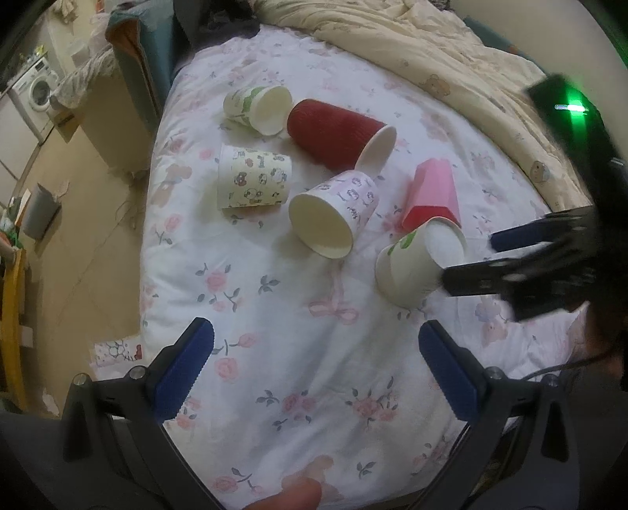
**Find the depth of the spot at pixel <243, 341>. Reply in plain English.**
19.3 centimetres.

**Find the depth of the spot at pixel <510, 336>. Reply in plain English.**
22.4 centimetres.

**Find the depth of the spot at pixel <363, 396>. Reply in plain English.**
19.2 centimetres.

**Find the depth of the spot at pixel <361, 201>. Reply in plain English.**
21.2 centimetres.

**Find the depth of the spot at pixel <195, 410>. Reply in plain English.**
14.8 centimetres.

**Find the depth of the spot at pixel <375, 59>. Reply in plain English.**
43.2 centimetres.

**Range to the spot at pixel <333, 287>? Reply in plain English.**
About 23.3 centimetres.

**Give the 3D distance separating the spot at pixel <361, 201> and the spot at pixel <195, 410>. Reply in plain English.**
Looks like 23.3 centimetres.

